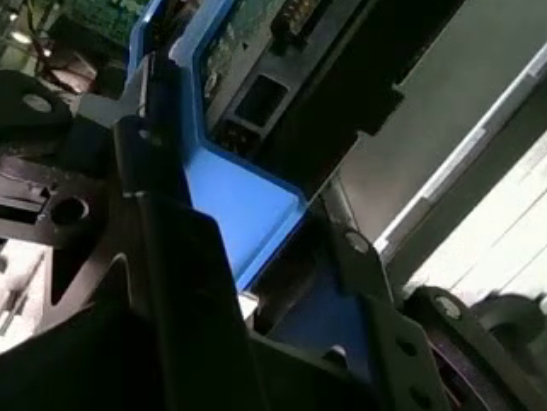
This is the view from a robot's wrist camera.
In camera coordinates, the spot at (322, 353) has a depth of 0.110m.
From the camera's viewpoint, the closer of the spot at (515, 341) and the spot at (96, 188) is the spot at (96, 188).
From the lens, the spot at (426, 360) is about 0.102m away.
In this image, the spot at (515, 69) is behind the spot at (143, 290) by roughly 0.251m.
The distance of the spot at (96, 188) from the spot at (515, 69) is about 0.274m.
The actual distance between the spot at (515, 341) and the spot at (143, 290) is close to 0.597m.
